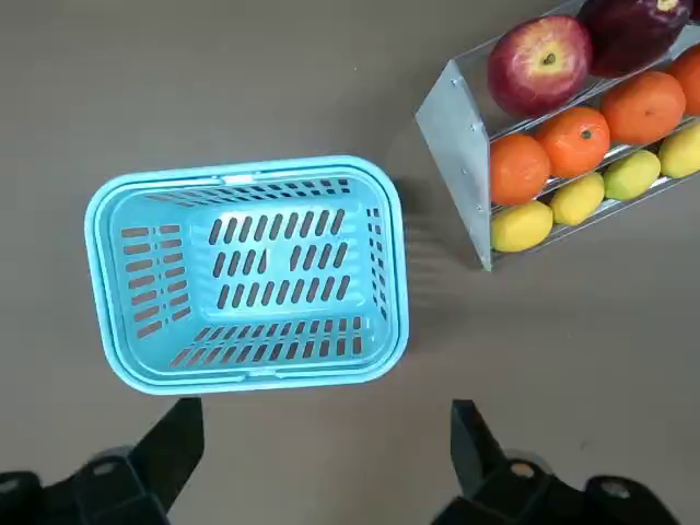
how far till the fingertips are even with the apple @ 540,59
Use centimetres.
Still 19.9 centimetres.

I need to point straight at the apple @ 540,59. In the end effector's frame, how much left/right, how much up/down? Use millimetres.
Shift 152 millimetres to the right and 190 millimetres up.

